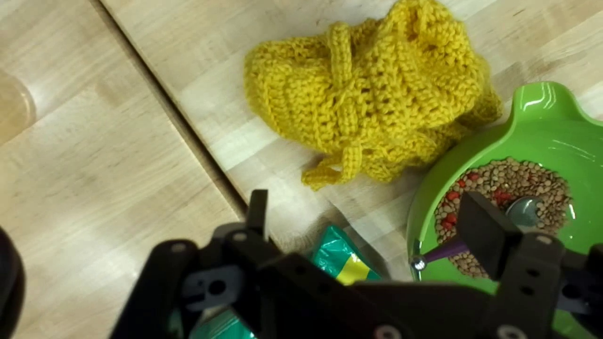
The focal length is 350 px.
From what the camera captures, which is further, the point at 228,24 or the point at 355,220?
the point at 355,220

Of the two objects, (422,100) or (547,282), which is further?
(422,100)

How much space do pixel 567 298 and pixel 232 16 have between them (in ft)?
0.91

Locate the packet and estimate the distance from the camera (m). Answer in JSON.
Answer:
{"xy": [339, 256], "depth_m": 0.298}

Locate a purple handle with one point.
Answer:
[445,250]

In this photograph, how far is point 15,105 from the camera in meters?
0.30

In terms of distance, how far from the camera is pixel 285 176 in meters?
0.32

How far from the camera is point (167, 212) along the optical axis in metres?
0.32

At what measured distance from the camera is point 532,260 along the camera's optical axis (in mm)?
97

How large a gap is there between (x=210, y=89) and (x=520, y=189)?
0.28 metres

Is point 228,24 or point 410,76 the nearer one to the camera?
point 410,76

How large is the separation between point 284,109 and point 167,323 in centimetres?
17.4

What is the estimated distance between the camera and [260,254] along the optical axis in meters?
0.11

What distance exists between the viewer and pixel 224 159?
311 millimetres

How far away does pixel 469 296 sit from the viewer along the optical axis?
3.58 inches

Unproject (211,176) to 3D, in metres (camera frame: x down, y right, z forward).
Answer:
(0.006, -0.082, 0.315)

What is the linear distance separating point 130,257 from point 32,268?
96mm

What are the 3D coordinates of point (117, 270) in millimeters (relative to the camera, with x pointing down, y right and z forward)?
(99, -180, 336)

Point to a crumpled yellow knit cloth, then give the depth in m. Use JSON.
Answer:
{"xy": [372, 98], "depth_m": 0.222}

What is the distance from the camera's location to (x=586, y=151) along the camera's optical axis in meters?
0.27
